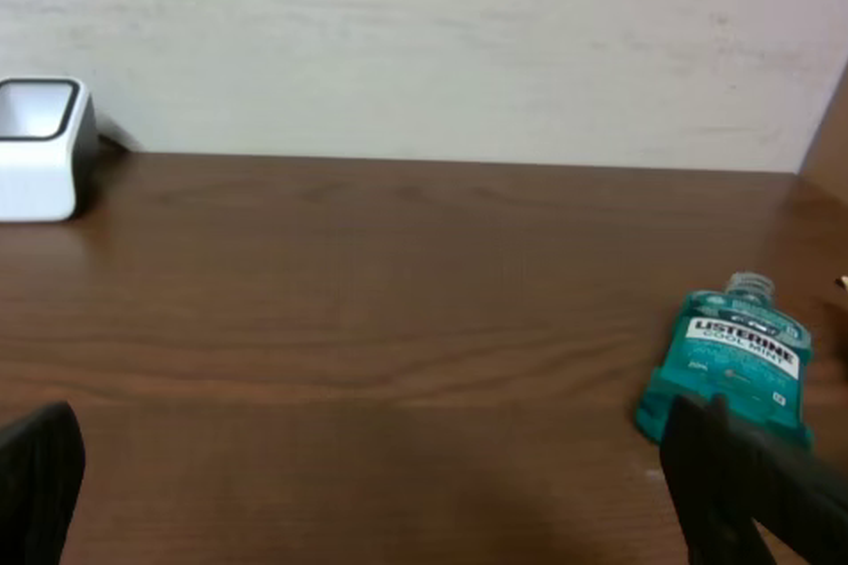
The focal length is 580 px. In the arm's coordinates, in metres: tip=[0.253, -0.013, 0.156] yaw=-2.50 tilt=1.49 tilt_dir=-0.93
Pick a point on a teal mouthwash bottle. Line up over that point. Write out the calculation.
Teal mouthwash bottle: at (740, 352)
Spot straight below the gripper: below the picture
Offset right in the picture ≈ 0.220 m
Offset up in the picture ≈ 0.190 m
Picture right, in the arm's axes = (cos(yaw), sin(yaw)) = (cos(-2.50), sin(-2.50)) = (-0.801, -0.598)
Picture up, in the arm's axes = (-sin(yaw), cos(yaw)) = (0.598, -0.801)
Move = offset right * picture right + offset up * picture up = 0.220 * (-0.801, -0.598) + 0.190 * (0.598, -0.801) = (-0.063, -0.284) m
Target = tip + move = (0.253, -0.013) + (-0.063, -0.284) = (0.190, -0.297) m
Length of the move = sqrt((-0.063)^2 + (-0.284)^2) = 0.291 m
Lined up to begin with (within 0.02 m)? 0.291 >= 0.02, so no
